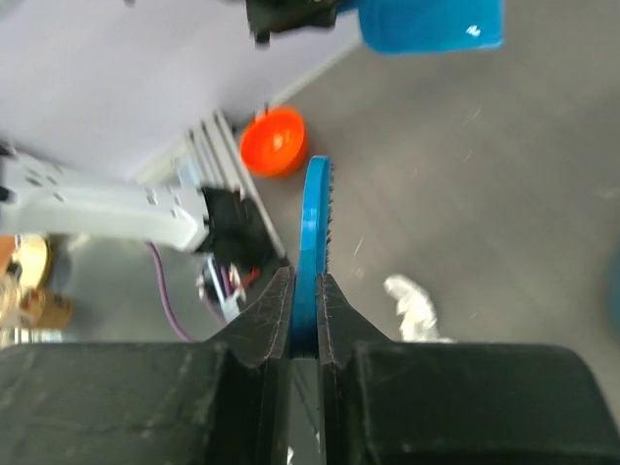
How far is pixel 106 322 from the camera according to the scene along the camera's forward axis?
26.72 inches

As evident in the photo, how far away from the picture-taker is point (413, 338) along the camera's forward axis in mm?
445

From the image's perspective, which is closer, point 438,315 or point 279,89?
point 438,315

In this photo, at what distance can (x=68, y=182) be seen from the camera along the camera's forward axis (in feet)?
1.197

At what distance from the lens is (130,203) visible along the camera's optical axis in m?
0.398

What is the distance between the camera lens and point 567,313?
15.80 inches

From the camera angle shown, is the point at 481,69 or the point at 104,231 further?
the point at 481,69

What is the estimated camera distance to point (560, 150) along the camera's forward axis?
458 millimetres

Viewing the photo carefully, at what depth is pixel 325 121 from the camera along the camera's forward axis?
62.4cm

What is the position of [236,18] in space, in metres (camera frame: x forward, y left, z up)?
(0.611, 0.117, 0.343)

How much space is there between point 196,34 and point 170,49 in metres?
0.049

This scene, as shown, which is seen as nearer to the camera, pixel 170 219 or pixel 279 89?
pixel 170 219

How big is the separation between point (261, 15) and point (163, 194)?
226 mm

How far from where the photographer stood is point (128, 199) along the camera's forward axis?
1.305ft

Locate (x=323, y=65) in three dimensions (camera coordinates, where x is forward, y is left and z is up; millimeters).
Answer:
(668, -23, 292)

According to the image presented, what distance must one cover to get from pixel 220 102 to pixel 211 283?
348 mm

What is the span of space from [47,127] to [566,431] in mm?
773

